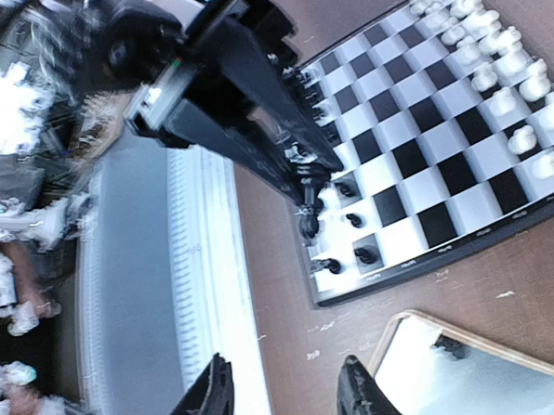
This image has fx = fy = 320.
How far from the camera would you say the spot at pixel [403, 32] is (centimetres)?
around 28.1 centimetres

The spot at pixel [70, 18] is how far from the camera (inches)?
around 2.5 inches

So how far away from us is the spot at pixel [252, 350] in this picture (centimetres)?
around 32.5 centimetres

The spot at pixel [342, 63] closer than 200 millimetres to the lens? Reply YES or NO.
NO

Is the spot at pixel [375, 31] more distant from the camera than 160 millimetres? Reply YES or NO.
YES

